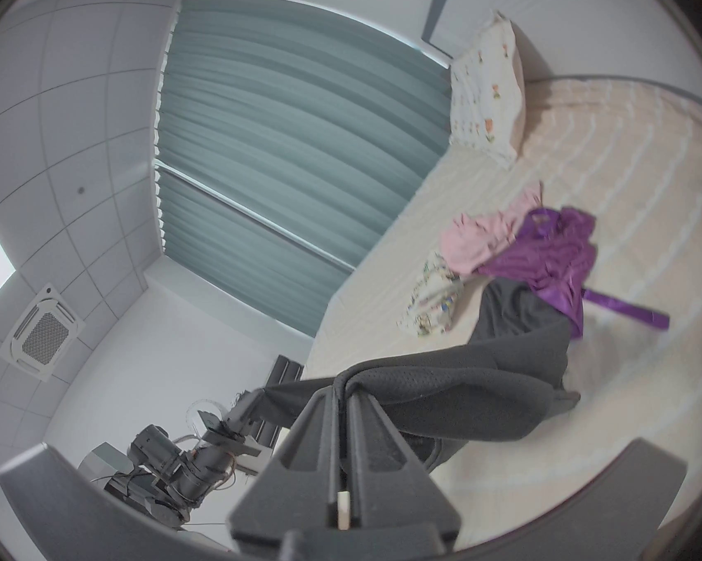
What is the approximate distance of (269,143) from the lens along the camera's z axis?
1.45 meters

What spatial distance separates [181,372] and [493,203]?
11.127ft

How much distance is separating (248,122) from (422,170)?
140.8 cm

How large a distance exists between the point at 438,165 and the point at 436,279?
37.62 inches

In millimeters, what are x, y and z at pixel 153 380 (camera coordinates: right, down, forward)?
(-2528, 1314, 1933)

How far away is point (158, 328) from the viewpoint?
2.24 meters

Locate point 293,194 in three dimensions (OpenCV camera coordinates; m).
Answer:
(-0.494, -0.744, 1.725)

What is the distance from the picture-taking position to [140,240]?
202.1cm

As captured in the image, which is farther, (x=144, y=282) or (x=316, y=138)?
(x=144, y=282)

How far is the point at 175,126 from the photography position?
4.502 ft

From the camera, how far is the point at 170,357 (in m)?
2.18

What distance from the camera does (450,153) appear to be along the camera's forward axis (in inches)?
38.39

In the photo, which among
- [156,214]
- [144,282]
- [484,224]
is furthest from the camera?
[144,282]

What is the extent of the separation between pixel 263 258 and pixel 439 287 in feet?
7.26

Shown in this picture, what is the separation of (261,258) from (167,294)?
1.77 m

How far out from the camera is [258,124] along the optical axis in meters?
1.35

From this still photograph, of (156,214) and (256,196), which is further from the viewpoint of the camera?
(156,214)

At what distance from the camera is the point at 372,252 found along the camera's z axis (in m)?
1.51

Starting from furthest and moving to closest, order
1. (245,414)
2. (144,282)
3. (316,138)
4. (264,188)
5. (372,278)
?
(144,282), (264,188), (316,138), (372,278), (245,414)

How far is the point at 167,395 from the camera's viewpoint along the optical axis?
6.396 ft

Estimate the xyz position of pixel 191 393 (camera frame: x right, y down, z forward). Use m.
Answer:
(-2.022, 1.464, 2.125)

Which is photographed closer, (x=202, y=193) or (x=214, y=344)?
(x=202, y=193)

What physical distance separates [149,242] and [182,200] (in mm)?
1020
